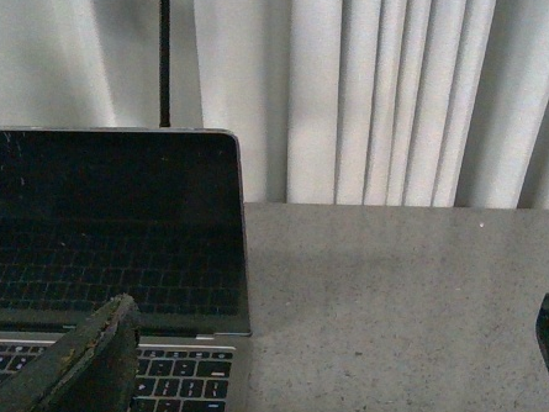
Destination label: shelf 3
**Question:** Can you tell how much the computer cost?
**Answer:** I can't tell its price from the photo.

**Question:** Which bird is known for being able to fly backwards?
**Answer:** The hummingbird.

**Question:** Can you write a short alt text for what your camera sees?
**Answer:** An open laptop sits on a speckled grey surface in front of pale curtains.

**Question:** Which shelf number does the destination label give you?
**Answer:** The label gives shelf 3.

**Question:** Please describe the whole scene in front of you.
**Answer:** An open laptop with a dark screen stands on the left of a speckled grey surface. Pale curtains hang behind it, with a thin dark vertical line in front of them. Dark shapes, probably parts of a gripper, poke in at the lower left and right edges.

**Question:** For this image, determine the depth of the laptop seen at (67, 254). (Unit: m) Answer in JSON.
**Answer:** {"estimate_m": 0.381}

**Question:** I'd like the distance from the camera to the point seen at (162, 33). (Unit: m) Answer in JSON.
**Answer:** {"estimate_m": 0.458}

